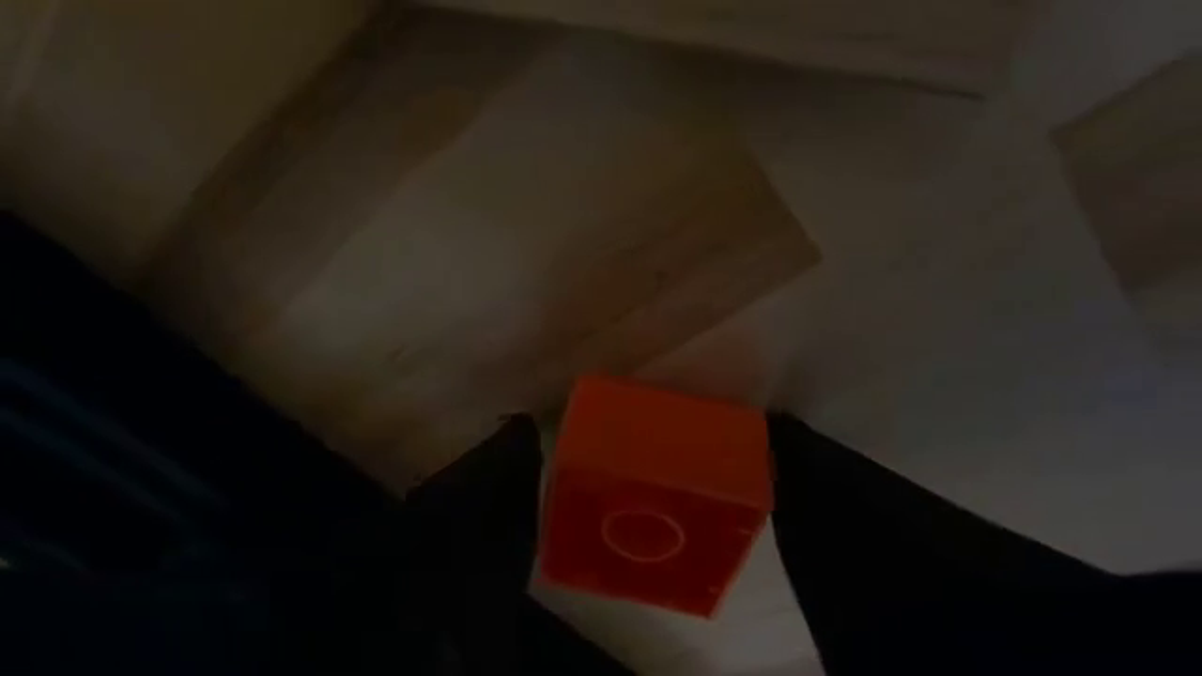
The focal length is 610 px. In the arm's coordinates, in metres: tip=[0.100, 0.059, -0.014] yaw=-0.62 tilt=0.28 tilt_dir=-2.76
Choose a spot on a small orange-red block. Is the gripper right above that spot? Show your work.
Small orange-red block: at (654, 492)
Going straight down, the gripper lands at: (661, 449)
Offset right in the image ≈ 0.001 m
Offset up in the image ≈ 0.009 m, ignoring height (the point only appears below the landing spot because of the viewpoint)
Image right, in the arm's axes = (cos(yaw), sin(yaw)) = (cos(-0.62), sin(-0.62)) = (0.814, -0.581)
Image up, in the arm's axes = (-sin(yaw), cos(yaw)) = (0.581, 0.814)
Move = offset right × image right + offset up × image up = 0.001 × (0.814, -0.581) + 0.009 × (0.581, 0.814) = (0.006, 0.007) m
Goal = tip + move = (0.100, 0.059) + (0.006, 0.007) = (0.106, 0.066) m
Distance to move = √(0.006² + 0.007²) = 0.009 m
Lined up (within 0.02 m)? 0.009 < 0.02, so yes
